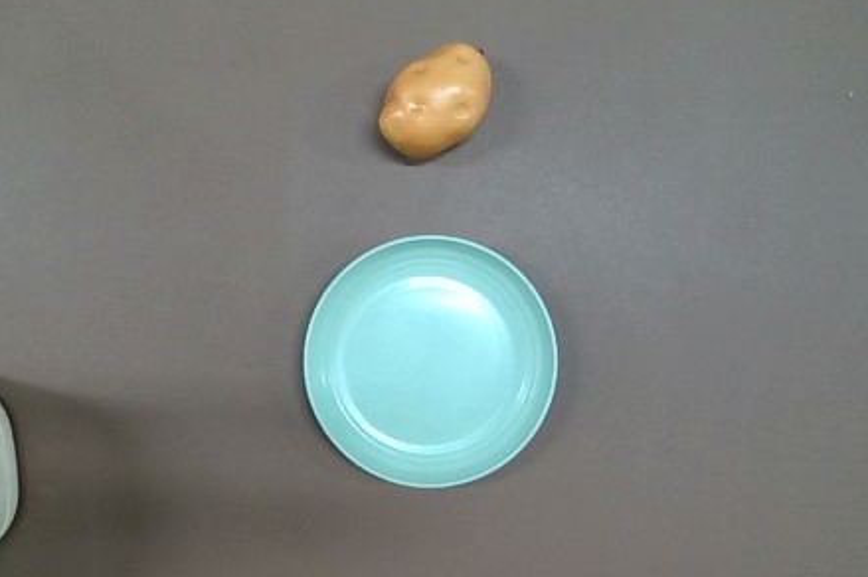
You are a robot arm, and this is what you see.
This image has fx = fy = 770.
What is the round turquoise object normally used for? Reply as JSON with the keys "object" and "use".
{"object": "plate", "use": "serving or holding food"}
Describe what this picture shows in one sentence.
A yellowish-brown potato and an empty turquoise plate lie on a plain grey surface, with the edge of a pale object showing at the left.
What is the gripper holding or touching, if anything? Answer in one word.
Nothing
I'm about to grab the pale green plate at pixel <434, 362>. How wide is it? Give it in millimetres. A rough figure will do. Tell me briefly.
Around 200 mm, I'd say.
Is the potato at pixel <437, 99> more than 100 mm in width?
no
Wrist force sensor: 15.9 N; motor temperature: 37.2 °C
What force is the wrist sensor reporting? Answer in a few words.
15.9 N
